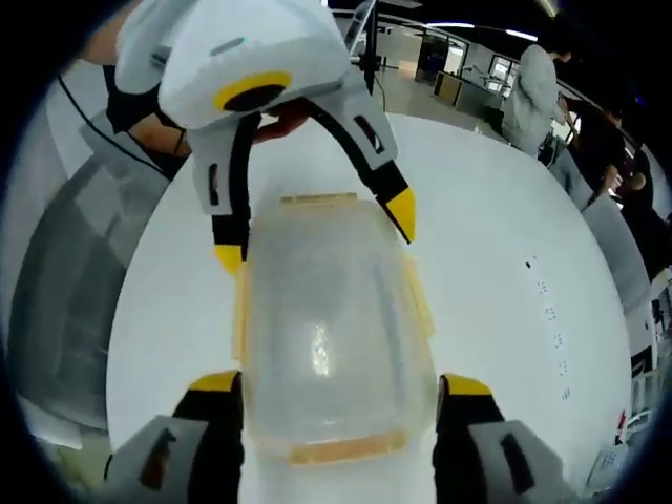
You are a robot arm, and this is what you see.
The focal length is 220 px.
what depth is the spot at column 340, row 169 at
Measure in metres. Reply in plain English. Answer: It's roughly 0.310 metres from the lens.
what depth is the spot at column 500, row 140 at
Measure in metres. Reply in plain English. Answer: It's roughly 2.548 metres from the lens.
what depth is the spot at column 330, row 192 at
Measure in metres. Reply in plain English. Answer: It's roughly 0.280 metres from the lens.
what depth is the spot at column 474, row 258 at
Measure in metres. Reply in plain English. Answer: It's roughly 0.237 metres from the lens.
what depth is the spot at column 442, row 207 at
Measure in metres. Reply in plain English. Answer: It's roughly 0.281 metres from the lens.
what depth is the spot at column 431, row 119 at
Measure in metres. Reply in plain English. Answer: It's roughly 2.467 metres from the lens.
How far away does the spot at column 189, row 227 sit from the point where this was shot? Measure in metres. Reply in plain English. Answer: It's 0.245 metres away.
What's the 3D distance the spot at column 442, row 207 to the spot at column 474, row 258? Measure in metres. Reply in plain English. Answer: About 0.089 metres.
